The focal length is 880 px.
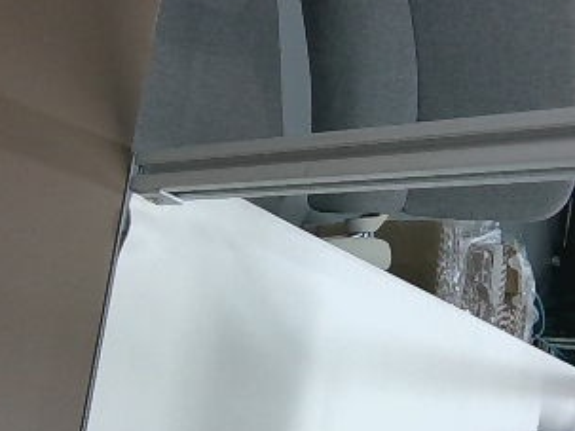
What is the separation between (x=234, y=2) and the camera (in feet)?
4.16

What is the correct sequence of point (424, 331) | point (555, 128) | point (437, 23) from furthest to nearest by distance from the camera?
1. point (437, 23)
2. point (424, 331)
3. point (555, 128)

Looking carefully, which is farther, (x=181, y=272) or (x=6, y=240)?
(x=181, y=272)

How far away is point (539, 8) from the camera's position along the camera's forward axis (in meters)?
1.24

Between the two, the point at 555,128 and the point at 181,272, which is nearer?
the point at 555,128

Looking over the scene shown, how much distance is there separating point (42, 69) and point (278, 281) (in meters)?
0.29

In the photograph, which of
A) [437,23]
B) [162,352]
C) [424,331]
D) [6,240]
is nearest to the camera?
[6,240]

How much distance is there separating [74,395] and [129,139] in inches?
7.10

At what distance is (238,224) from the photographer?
28.47 inches

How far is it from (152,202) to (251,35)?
699 mm

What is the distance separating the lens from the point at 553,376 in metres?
1.32

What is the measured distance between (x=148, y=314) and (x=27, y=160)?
148mm

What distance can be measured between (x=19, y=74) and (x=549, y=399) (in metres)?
1.00

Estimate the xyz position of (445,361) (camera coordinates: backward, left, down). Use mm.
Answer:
(-1026, -186, 173)

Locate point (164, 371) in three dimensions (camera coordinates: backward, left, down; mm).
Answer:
(-642, 91, 115)

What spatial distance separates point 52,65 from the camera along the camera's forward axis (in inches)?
22.34

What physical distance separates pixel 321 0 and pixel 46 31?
77.8 cm

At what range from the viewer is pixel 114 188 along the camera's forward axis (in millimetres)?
602

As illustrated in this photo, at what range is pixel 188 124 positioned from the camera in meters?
1.15

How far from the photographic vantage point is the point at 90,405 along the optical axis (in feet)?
1.86

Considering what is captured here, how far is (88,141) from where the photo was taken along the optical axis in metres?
0.59

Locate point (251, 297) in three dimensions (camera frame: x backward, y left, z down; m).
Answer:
(-0.735, 0.030, 0.069)

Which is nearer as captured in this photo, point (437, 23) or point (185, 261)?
point (185, 261)
